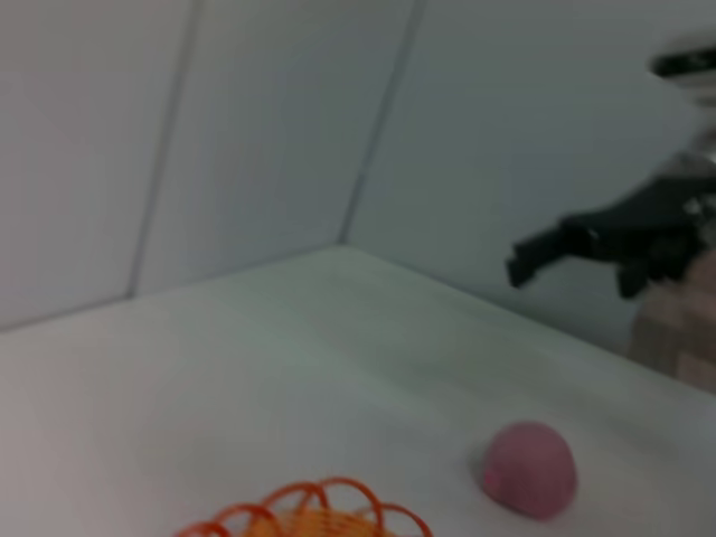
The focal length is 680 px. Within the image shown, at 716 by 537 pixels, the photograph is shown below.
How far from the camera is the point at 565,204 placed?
81.8cm

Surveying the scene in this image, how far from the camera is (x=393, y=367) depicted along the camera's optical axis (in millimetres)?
619

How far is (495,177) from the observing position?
2.791 feet

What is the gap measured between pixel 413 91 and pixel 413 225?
0.173 metres

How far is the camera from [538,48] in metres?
0.802

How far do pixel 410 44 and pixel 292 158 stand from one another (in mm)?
245

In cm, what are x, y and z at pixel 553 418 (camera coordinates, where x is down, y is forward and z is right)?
(13.1, 60.6, 17.9)

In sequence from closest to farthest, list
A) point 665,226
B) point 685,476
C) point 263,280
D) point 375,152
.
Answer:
point 665,226
point 685,476
point 263,280
point 375,152

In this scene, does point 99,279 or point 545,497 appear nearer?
point 545,497

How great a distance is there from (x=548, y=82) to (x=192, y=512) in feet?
2.092

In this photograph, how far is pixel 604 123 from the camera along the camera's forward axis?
0.783 meters

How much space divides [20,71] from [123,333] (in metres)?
0.213

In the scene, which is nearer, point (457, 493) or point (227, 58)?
point (457, 493)

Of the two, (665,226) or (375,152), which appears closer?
(665,226)

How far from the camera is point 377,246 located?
0.938m

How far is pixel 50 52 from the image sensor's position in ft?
1.463

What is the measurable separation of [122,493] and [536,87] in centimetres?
64.8

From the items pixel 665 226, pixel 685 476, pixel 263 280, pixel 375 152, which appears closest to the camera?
pixel 665 226

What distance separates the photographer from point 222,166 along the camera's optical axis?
65.1 cm

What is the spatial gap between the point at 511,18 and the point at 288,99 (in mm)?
303

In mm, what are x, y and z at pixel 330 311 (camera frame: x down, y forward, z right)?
(42, 704, -21)

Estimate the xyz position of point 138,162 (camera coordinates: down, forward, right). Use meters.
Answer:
(-0.088, 0.555, -0.172)

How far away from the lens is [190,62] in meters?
0.558
